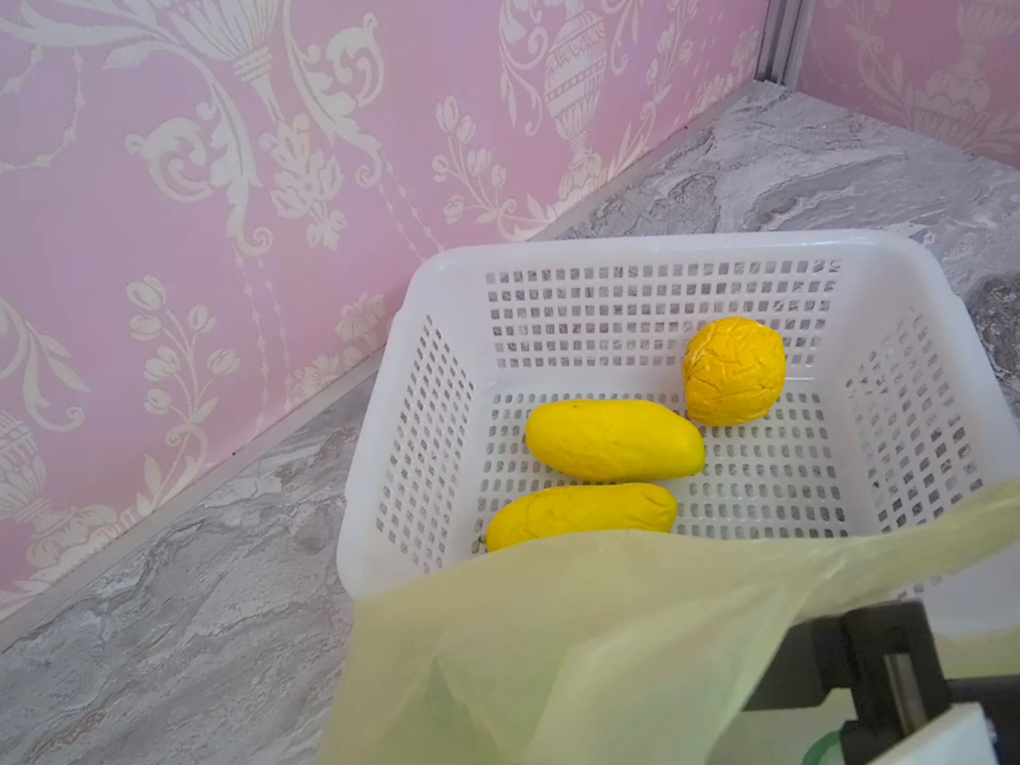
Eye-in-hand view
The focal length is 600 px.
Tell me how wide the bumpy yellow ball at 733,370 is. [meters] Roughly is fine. roughly 0.07 m
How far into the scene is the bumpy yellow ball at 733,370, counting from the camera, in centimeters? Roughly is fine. Its depth is about 40 cm.
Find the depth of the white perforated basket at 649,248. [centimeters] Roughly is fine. I'd estimate 42 cm.
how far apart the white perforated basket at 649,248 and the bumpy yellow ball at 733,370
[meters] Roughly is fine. I'd say 0.10 m.
